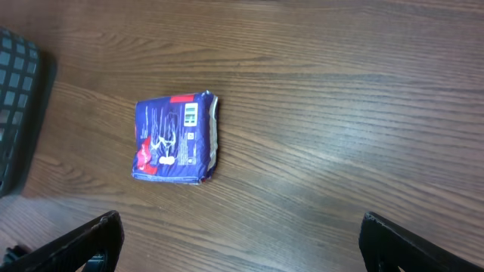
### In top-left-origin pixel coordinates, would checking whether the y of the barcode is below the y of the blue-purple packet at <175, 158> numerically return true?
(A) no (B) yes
B

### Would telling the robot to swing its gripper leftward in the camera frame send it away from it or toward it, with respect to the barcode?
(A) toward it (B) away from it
A

